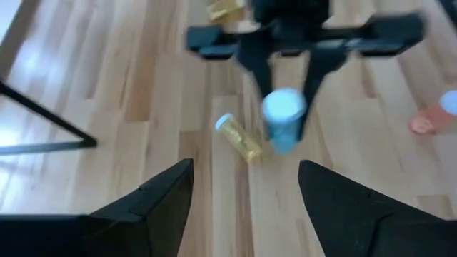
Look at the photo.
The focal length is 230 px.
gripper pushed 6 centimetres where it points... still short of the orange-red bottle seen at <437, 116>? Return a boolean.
True

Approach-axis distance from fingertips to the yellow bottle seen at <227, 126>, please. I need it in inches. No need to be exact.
7 inches.

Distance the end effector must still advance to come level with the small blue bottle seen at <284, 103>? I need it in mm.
68 millimetres.

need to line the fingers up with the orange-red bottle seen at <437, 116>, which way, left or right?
Right.

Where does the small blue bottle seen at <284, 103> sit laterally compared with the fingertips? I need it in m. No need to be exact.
0.03 metres right.

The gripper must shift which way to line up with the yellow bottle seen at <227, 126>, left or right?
Left.

